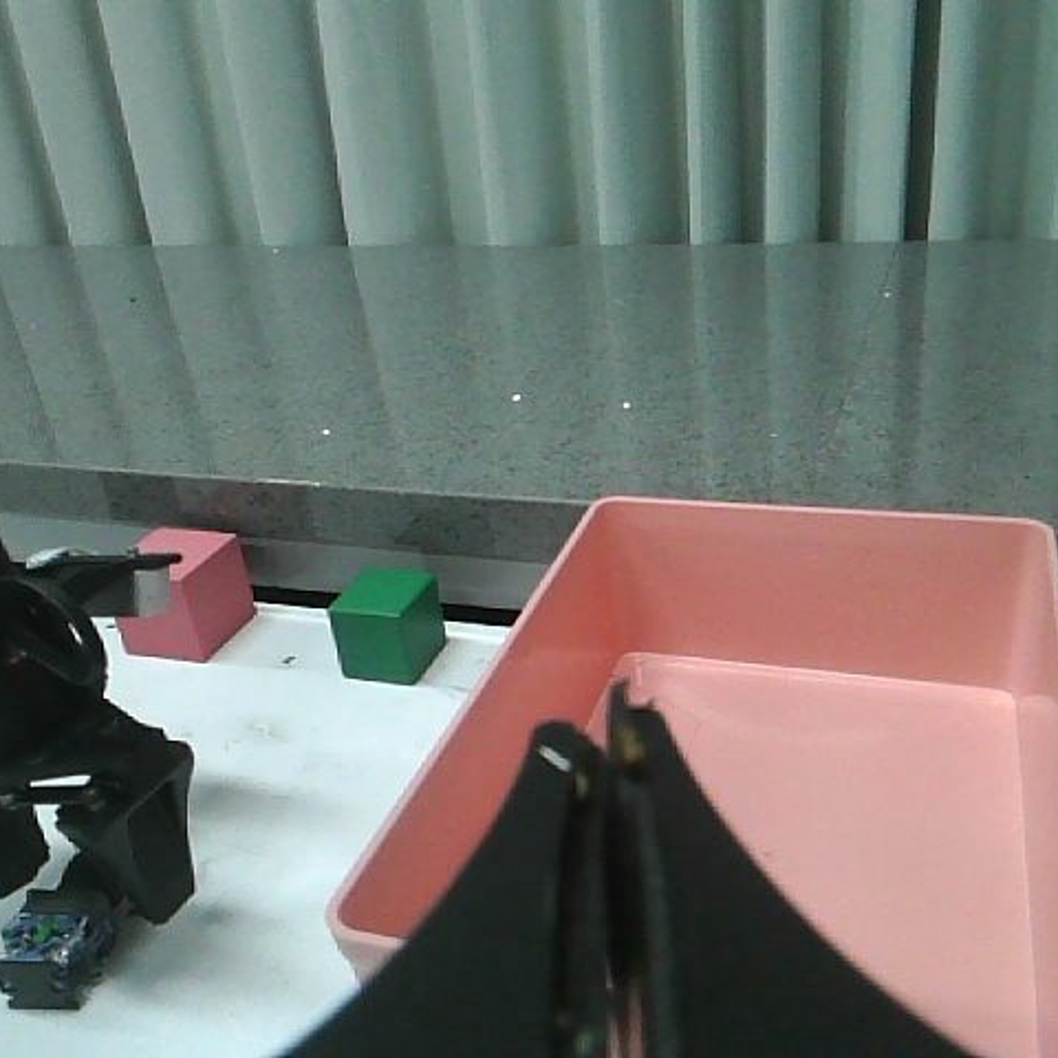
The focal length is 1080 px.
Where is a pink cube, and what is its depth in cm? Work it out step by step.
Position in the image: (214, 605)
Edge pixels: (183, 657), (194, 532)
Size in the image = √((194 − 183)² + (657 − 532)²) = 125 px
Physical size ≈ 8.0 cm
Depth = focal length × physical size ÷ size in the image = 1080 × 8.0 ÷ 125 = 69.1 cm
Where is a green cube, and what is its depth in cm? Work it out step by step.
Position in the image: (391, 633)
Edge pixels: (331, 627), (444, 627)
Size in the image = 444 − 331 = 113 px
Physical size ≈ 6.7 cm
Depth = focal length × physical size ÷ size in the image = 1080 × 6.7 ÷ 113 = 64.0 cm
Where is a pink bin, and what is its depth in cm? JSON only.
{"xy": [856, 673], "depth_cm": 60.5}
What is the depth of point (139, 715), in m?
0.639
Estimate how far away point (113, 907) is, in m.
0.483
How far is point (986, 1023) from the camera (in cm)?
40.8
